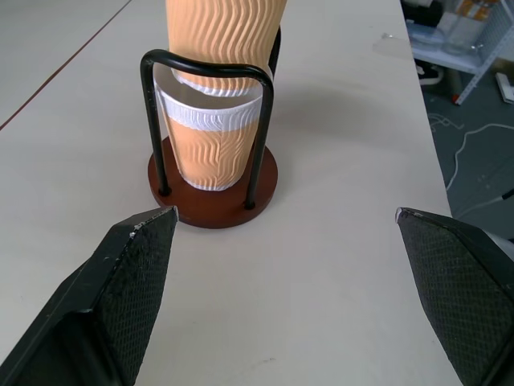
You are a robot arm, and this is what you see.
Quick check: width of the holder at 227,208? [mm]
69mm.
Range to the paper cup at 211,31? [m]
0.143m.
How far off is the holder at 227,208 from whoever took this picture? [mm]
237mm.
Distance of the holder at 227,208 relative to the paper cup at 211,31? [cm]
12.7cm.
